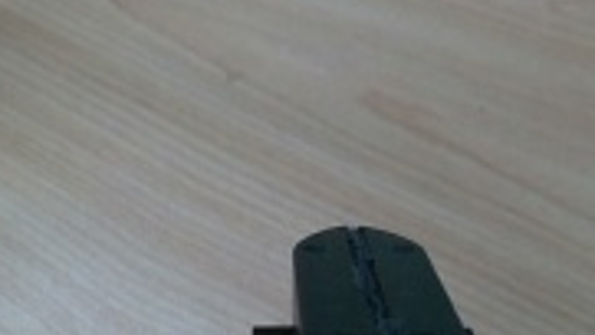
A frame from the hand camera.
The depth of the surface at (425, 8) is 207 millimeters.
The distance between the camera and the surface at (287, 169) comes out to 176 millimeters.
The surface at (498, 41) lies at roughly 198 millimeters from the camera.
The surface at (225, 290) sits 156 millimeters from the camera.
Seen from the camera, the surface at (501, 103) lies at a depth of 185 millimeters.
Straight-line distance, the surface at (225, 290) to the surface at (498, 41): 102 millimeters.
